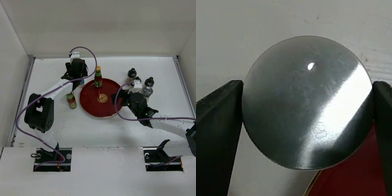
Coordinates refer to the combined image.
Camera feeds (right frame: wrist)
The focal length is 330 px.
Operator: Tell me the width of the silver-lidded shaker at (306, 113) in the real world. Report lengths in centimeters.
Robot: 5.5 cm
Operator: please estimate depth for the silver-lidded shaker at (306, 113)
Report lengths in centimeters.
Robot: 13.1 cm
